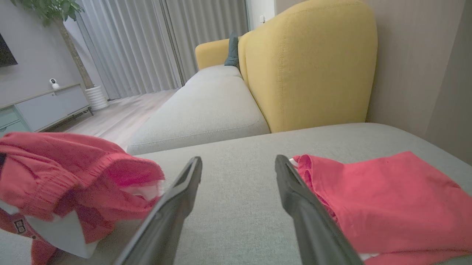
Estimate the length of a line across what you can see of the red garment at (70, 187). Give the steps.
Actual size ≈ 7.9 cm
Edges: (59, 215), (91, 137)
Apparent size = √((91 − 59)² + (215 − 137)²) = 84 px
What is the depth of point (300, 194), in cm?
7.8
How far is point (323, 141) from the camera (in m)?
0.407
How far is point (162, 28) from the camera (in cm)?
321.5
